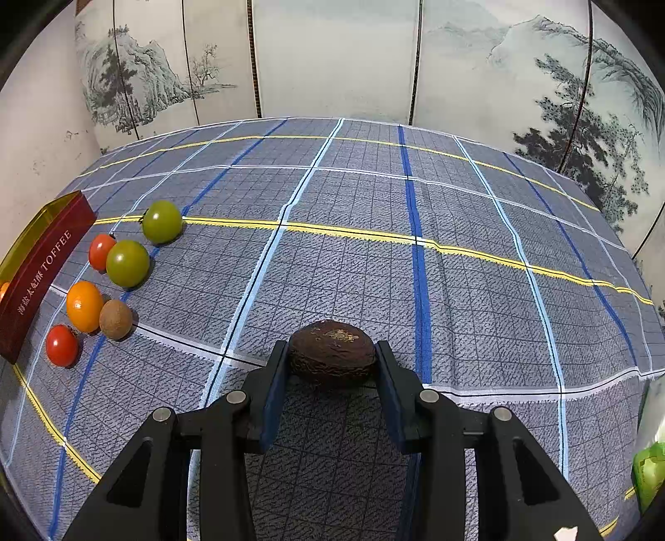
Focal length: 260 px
Q: After rotating the image a quarter turn to the left, would the small tan fruit at (116,316) sit below or above the wrinkled dark-brown fruit at (331,353)?
A: below
Q: If the wrinkled dark-brown fruit at (331,353) slid into the small tan fruit at (116,316), which way would the small tan fruit at (116,316) get knocked from the camera's view, right or left?
A: left
